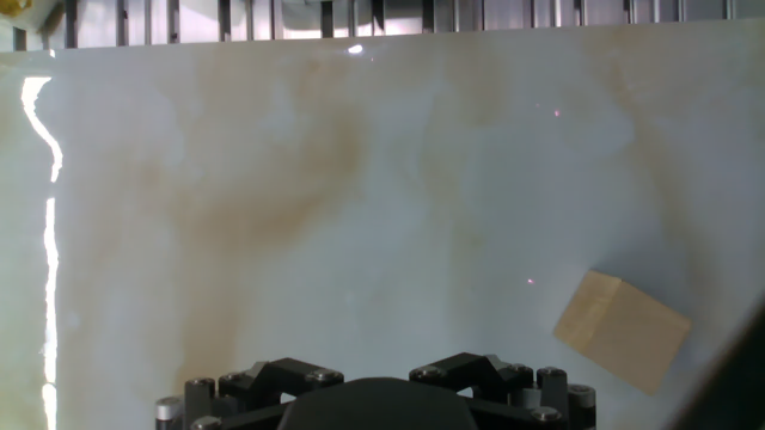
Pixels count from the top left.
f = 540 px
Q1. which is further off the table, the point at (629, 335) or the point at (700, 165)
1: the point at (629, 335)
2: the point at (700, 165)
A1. 1

